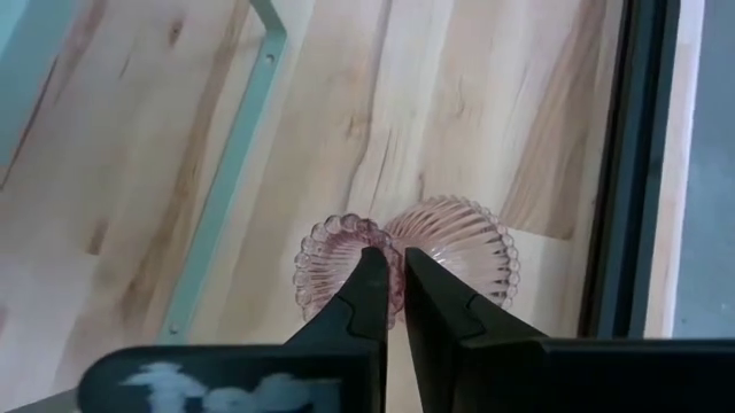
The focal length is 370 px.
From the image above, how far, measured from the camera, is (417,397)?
0.623ft

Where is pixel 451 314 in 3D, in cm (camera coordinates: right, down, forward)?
(1.6, 2.0, 6.7)

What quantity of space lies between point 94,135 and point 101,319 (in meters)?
0.117

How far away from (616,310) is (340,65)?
19.9 cm

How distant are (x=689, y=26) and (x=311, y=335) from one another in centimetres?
27.3

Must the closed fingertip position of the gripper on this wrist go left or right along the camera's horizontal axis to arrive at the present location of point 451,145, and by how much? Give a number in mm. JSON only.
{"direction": "right", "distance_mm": 39}

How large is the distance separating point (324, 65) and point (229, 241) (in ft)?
0.400

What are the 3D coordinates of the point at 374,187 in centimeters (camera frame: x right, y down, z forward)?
(0.5, -1.0, 21.4)

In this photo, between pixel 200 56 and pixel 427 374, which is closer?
pixel 427 374

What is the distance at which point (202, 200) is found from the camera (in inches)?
8.82

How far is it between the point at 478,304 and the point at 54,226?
26.7cm

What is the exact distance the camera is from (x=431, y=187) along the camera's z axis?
0.692ft

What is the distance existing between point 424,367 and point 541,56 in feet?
0.679

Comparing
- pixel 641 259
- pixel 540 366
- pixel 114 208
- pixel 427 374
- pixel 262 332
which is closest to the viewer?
pixel 540 366

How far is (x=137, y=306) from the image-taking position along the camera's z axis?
21.4 cm

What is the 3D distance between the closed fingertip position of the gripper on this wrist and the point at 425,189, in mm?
108

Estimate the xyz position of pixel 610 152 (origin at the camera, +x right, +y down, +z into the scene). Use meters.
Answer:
(0.134, -0.029, 0.203)

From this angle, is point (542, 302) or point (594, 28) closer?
point (542, 302)

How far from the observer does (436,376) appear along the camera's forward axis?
0.240 feet

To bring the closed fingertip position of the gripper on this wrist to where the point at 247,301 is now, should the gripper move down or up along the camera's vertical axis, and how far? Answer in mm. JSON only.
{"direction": "down", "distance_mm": 35}

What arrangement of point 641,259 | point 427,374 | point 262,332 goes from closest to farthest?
point 427,374, point 641,259, point 262,332

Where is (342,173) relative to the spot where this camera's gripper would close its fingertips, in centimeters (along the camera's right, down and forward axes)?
(-2.4, -3.7, 10.9)

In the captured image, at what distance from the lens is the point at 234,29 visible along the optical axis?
24.7 cm

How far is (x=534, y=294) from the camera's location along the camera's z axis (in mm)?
194

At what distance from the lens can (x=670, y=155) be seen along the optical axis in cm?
19.6

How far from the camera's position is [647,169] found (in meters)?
0.187

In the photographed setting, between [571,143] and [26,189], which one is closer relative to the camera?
[571,143]
